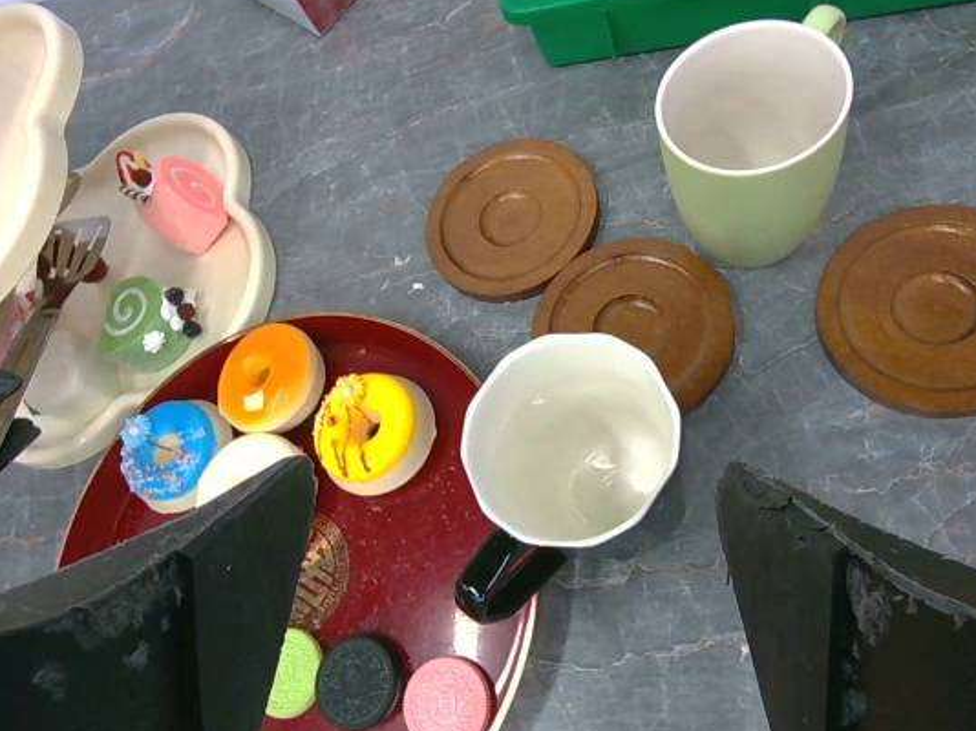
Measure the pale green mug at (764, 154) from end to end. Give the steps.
Real size ≈ 11.3 cm
Endpoints: (743, 24), (782, 258)
Size in pixels = √((782 - 743)² + (258 - 24)²) = 237 px
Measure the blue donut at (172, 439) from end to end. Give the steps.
Real size ≈ 6.3 cm
Endpoints: (135, 494), (195, 402)
Size in pixels = √((195 - 135)² + (494 - 402)²) = 110 px
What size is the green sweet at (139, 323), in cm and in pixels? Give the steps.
Real size ≈ 5.8 cm
Endpoints: (107, 311), (188, 343)
Size in pixels = √((188 - 107)² + (343 - 311)²) = 87 px
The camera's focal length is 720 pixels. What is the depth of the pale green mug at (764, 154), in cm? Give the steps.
Distance = focal length · real size / size in pixels = 720 · 11.3 / 237 = 34.3 cm
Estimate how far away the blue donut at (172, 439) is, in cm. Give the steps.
Distance = focal length · real size / size in pixels = 720 · 6.3 / 110 = 41.2 cm
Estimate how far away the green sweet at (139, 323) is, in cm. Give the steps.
Distance = focal length · real size / size in pixels = 720 · 5.8 / 87 = 48.0 cm
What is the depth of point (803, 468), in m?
0.345
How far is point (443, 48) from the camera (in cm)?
51.6
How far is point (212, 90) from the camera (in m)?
0.578
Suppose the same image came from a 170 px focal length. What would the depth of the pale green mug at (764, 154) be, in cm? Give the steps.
Distance = focal length · real size / size in pixels = 170 · 11.3 / 237 = 8.1 cm
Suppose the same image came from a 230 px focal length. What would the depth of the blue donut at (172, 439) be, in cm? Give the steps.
Distance = focal length · real size / size in pixels = 230 · 6.3 / 110 = 13.2 cm
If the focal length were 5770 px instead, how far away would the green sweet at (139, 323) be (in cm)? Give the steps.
Distance = focal length · real size / size in pixels = 5770 · 5.8 / 87 = 384.7 cm
